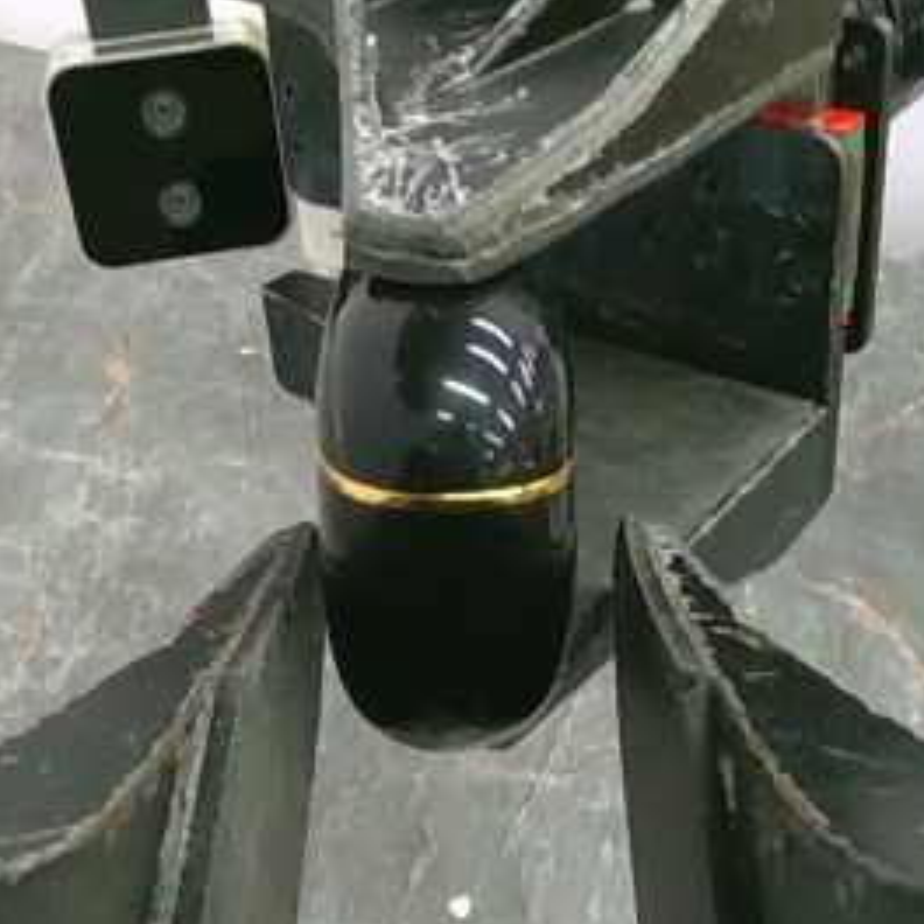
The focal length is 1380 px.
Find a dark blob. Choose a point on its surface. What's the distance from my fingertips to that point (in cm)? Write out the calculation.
Where the fingertips would meet: at (469, 559), depth ≈ 14.9 cm
Dark blob: at (446, 397), depth ≈ 11.4 cm
Ahead = object depth - fingertip depth = 11.4 - 14.9 = -3.5 cm
Right of the fingertips ≈ -0.2 cm
Down from the fingertips ≈ -1.8 cm
Distance = sqrt(ahead^2 + right^2 + down^2) = sqrt((-3.5)^2 + (-0.2)^2 + (-1.8)^2) = 3.9 cm
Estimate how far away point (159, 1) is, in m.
0.248
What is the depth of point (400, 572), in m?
0.118
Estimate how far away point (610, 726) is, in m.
0.471
